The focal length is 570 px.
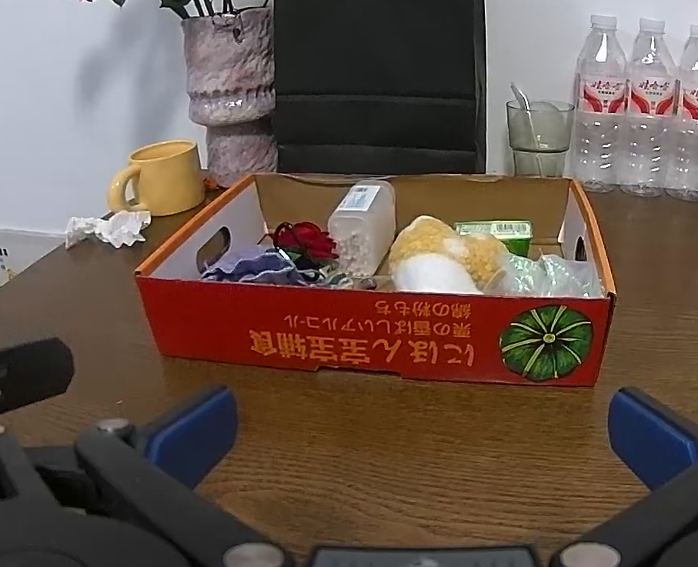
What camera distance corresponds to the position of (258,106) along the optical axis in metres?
0.710

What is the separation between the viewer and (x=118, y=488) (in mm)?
72

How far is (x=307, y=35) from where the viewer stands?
638 millimetres

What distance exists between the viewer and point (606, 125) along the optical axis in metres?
0.622

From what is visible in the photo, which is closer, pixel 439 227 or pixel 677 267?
pixel 439 227

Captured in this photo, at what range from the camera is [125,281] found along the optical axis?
21.62 inches

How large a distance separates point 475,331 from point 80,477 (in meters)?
0.291

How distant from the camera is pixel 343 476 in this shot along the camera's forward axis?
31.0cm

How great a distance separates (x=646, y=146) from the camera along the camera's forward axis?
623mm

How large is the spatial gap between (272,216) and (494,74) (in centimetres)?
34.6

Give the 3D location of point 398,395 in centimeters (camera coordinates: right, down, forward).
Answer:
(3.1, 7.3, 36.8)

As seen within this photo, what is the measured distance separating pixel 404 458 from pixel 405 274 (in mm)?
136

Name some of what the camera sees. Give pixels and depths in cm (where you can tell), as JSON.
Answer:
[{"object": "clear plastic bag", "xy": [546, 275]}, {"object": "clear bottle", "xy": [362, 225]}, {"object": "purple cloth", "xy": [251, 268], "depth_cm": 44.0}, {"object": "green packet", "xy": [492, 228], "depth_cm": 46.6}, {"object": "glass", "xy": [539, 135]}, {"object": "crumpled tissue", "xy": [109, 228], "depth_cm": 63.7}]

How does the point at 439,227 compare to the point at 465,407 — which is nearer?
the point at 465,407

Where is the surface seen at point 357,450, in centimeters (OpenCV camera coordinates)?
(0.3, 9.8, 32.6)

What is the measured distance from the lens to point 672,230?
0.553 meters

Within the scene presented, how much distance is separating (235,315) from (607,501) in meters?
0.262

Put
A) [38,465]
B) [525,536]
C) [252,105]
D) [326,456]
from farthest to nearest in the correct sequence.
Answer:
[252,105] > [326,456] > [525,536] > [38,465]
